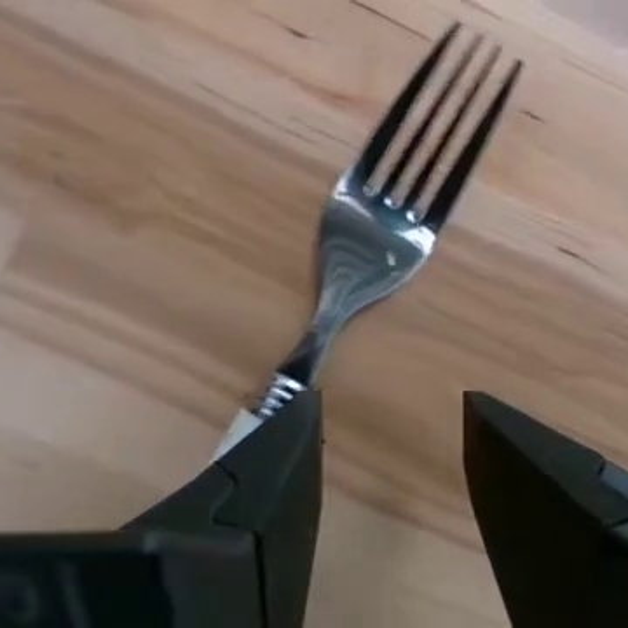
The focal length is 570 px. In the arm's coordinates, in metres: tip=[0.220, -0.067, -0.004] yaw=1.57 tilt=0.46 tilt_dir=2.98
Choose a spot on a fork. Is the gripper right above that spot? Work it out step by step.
Fork: pixel (379, 227)
Where the gripper would land: (391, 406)
Gap right in the image ≈ -0.003 m
Gap up in the image ≈ 0.038 m
Image right, in the arm's axes = (cos(yaw), sin(yaw)) = (cos(1.57), sin(1.57)) = (0.001, 1.000)
Image up, in the arm's axes = (-sin(yaw), cos(yaw)) = (-1.000, 0.001)
Move = gap right · image right + gap up · image up = -0.003 · (0.001, 1.000) + 0.038 · (-1.000, 0.001) = (-0.038, -0.003) m
New position = tip + move = (0.220, -0.067) + (-0.038, -0.003) = (0.182, -0.070) m
Length of the move = √((-0.038)² + (-0.003)²) = 0.038 m
Lined up (within 0.02 m)? 0.038 ≥ 0.02, so no
